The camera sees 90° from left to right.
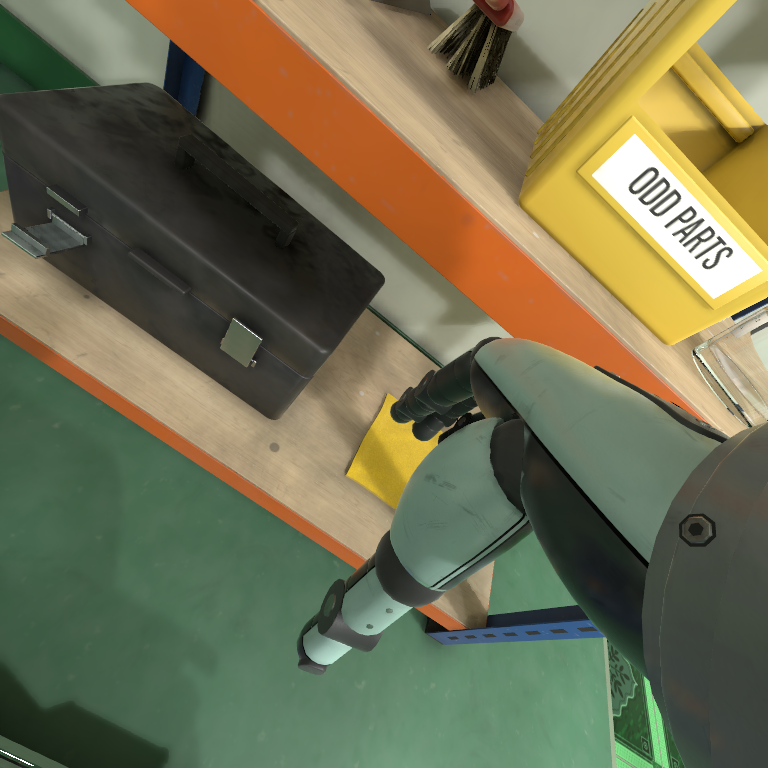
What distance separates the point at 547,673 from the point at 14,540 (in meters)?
0.845

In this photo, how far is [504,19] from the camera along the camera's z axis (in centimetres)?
29.4

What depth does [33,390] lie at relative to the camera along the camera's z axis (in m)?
0.497

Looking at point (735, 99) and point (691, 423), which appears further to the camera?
point (735, 99)

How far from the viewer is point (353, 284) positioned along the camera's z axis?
1.686 ft

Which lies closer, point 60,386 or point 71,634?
point 71,634

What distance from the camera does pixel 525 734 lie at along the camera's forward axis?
0.624 m

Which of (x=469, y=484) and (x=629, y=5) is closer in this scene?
(x=469, y=484)

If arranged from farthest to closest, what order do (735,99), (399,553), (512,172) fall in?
(735,99) → (512,172) → (399,553)

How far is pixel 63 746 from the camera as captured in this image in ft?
1.202

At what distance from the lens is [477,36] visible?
1.059ft

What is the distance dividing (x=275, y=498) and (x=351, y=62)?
0.451m

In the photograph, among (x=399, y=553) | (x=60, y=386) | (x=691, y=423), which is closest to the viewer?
(x=691, y=423)

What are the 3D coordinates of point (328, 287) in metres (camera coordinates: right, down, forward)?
(-0.070, -0.122, 0.482)

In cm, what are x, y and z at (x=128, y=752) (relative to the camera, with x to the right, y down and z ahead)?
(-25.8, 37.2, 38.7)

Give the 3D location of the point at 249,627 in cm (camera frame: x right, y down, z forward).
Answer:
(-17.4, 31.5, 49.4)

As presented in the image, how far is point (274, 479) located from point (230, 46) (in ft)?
1.436

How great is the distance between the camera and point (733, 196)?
0.304 meters

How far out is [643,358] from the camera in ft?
0.719

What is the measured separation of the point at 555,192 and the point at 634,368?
11.2cm

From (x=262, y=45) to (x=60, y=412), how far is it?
0.524 metres

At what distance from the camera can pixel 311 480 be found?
53.4 centimetres

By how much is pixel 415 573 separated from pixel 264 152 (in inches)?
30.52
